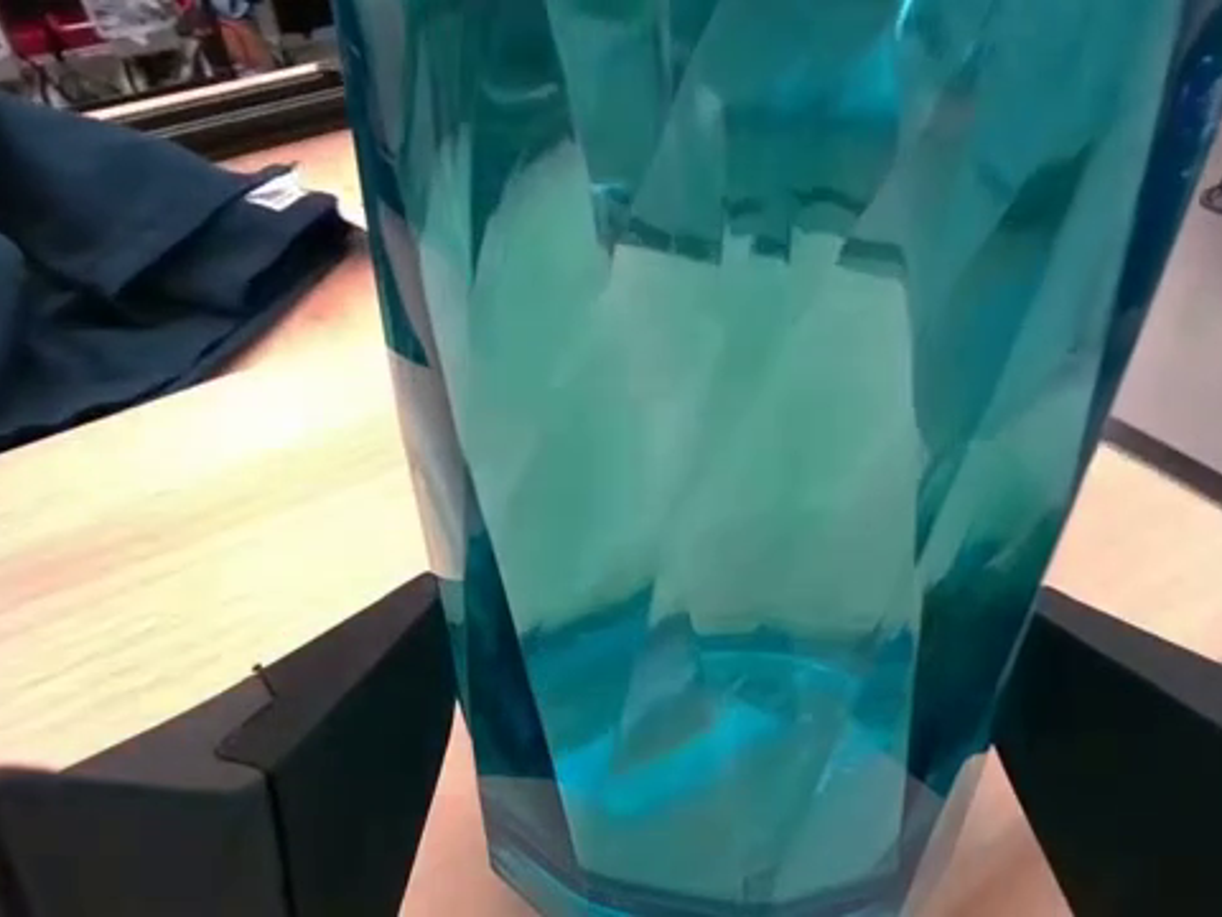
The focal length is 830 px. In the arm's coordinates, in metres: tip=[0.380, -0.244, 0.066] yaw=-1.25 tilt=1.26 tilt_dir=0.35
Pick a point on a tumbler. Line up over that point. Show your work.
Tumbler: pixel (770, 383)
Where the gripper would land: (714, 760)
Offset right in the picture: about 0.004 m
Offset up in the picture: about -0.018 m (measured in the arm's xy plane; from this camera angle, the point appears above the landing spot)
Picture right, in the arm's axes = (cos(yaw), sin(yaw)) = (cos(-1.25), sin(-1.25)) = (0.315, -0.949)
Picture up, in the arm's axes = (-sin(yaw), cos(yaw)) = (0.949, 0.315)
Move = offset right * picture right + offset up * picture up = 0.004 * (0.315, -0.949) + (-0.018) * (0.949, 0.315) = (-0.016, -0.009) m
New position = tip + move = (0.380, -0.244) + (-0.016, -0.009) = (0.364, -0.253) m
Length of the move = sqrt((-0.016)^2 + (-0.009)^2) = 0.018 m
Lined up to begin with (within 0.02 m)? 0.018 < 0.02, so yes
